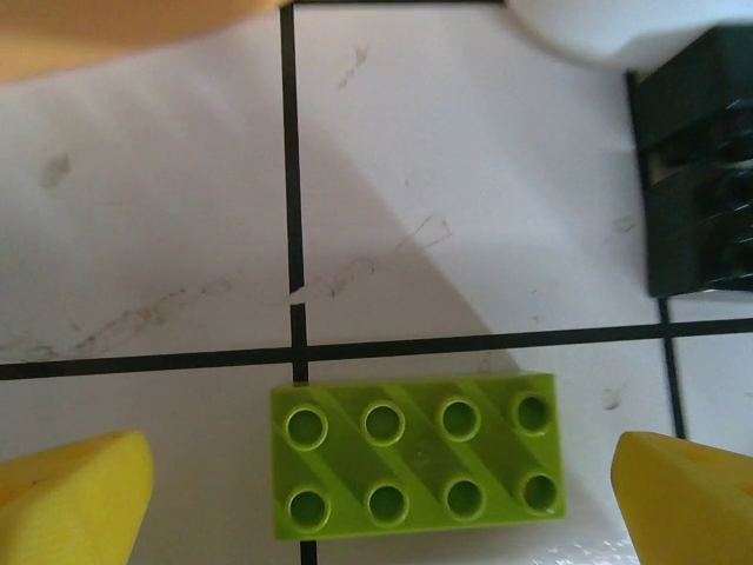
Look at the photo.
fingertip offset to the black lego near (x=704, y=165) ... right by 79 millimetres, up by 48 millimetres and forward by 46 millimetres
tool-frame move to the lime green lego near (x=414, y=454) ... right by 7 millimetres, down by 4 millimetres and forward by 4 millimetres
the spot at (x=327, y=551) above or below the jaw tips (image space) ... below
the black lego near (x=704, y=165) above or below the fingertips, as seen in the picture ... above
